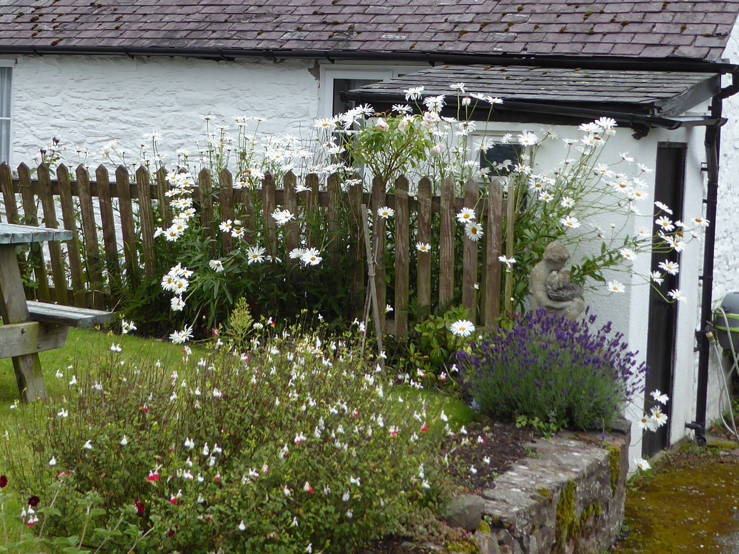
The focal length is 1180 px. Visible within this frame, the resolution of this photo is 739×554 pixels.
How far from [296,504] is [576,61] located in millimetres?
7190

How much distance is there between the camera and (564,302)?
7.47 meters

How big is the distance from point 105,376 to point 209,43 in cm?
786

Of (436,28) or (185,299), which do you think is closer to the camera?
(185,299)

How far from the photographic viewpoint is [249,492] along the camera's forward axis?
3760 millimetres

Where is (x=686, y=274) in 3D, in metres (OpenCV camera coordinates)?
(2.49, -0.03, 9.44)

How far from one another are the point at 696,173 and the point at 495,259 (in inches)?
103

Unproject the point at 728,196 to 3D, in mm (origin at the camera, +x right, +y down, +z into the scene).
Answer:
(3145, -719, 10482)

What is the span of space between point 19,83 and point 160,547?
34.3ft

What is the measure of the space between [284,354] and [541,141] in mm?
3580

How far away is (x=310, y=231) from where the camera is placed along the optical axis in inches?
322

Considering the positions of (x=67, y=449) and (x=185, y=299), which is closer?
(x=67, y=449)

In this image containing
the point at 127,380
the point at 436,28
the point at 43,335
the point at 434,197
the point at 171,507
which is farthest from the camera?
the point at 436,28

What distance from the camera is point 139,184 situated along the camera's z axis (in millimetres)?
8965

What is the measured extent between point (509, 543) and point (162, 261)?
15.2ft

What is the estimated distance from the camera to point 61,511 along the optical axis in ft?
12.1

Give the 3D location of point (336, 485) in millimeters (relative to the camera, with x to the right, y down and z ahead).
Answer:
(-115, 702, 4042)

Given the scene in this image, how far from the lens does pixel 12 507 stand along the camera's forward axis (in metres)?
4.25

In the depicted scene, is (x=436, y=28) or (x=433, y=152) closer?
(x=433, y=152)

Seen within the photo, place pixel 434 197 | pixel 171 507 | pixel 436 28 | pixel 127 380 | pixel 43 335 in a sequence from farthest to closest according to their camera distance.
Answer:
pixel 436 28 → pixel 434 197 → pixel 43 335 → pixel 127 380 → pixel 171 507

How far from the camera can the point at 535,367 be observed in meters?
6.54

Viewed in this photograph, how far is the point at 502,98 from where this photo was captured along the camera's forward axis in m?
8.47

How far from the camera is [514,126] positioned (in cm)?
835
